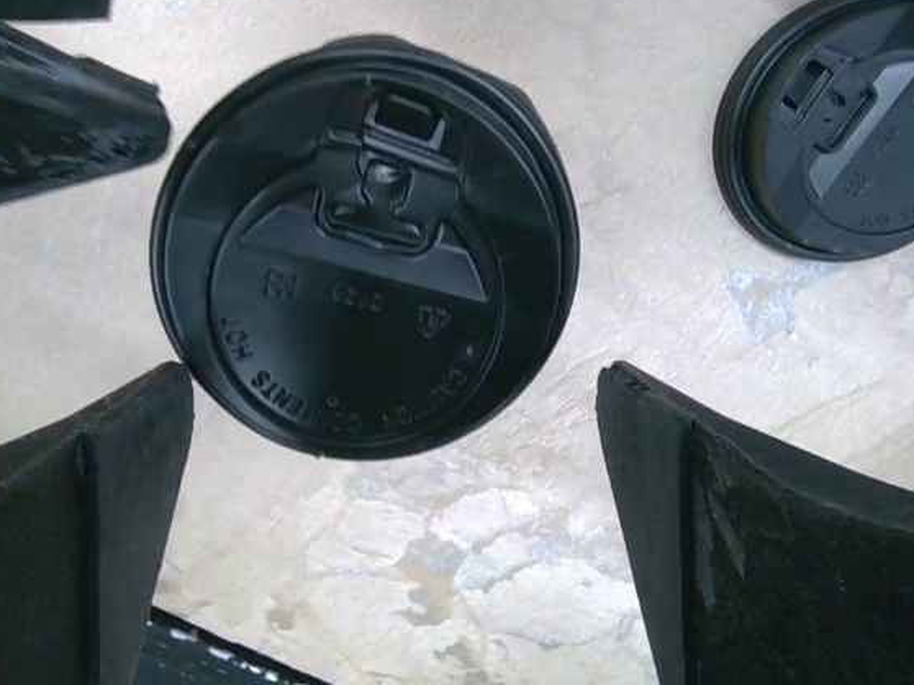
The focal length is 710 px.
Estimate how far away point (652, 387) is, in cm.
12.6
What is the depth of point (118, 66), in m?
0.24
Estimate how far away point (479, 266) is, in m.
0.14
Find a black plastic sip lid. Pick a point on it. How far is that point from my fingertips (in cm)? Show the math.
Where the fingertips would meet: at (393, 376), depth ≈ 15.0 cm
Black plastic sip lid: at (366, 258), depth ≈ 14.1 cm
Forward = object depth − fingertip depth = 14.1 − 15.0 = -0.9 cm
Right of the fingertips ≈ -0.5 cm
Down from the fingertips ≈ -2.4 cm
Distance = √(forward² + right² + down²) = √((-0.9)² + (-0.5)² + (-2.4)²) = 2.6 cm
